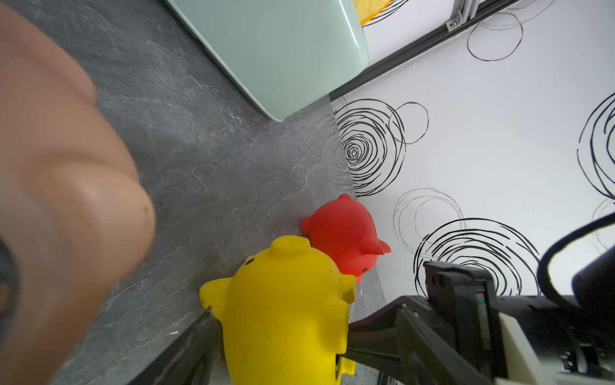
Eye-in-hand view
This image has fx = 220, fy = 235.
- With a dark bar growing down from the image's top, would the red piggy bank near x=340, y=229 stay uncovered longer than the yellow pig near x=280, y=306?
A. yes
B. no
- B
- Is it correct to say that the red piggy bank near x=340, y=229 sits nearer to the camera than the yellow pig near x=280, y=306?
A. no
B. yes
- A
